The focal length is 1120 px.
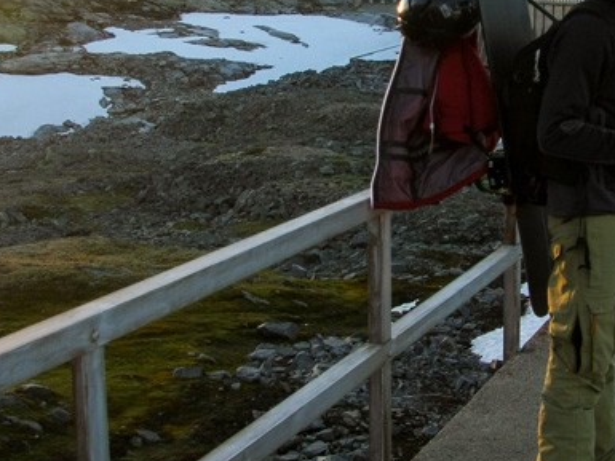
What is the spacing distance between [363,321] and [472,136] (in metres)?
6.74

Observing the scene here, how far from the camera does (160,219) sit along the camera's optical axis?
16922 mm

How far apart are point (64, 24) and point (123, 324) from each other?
37.3 metres

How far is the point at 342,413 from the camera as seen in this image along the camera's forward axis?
7.64 m

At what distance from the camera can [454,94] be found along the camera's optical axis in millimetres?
3823

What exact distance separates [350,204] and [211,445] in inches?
153

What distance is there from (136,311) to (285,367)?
20.2ft

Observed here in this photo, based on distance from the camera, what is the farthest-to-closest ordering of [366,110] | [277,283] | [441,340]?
[366,110], [277,283], [441,340]

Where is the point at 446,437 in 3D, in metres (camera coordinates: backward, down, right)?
(-4.74, 0.87, 0.59)

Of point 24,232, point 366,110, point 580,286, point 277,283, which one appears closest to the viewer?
point 580,286

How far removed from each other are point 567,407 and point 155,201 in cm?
1456

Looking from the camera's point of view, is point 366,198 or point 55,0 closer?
point 366,198

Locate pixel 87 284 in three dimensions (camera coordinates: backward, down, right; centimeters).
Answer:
(-1191, 55, -225)

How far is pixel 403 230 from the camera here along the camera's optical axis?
14.9 m

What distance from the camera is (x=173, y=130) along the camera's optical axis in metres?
24.8

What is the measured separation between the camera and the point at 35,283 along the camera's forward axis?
11.8 metres

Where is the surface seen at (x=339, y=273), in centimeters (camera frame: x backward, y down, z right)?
(-1302, 49, 38)

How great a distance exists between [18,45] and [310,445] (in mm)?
30204

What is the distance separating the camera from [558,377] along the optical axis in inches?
145

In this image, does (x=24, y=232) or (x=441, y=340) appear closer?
(x=441, y=340)

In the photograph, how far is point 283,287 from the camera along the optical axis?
1150cm

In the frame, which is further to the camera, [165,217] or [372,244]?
[165,217]

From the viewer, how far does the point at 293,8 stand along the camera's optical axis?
4880 cm
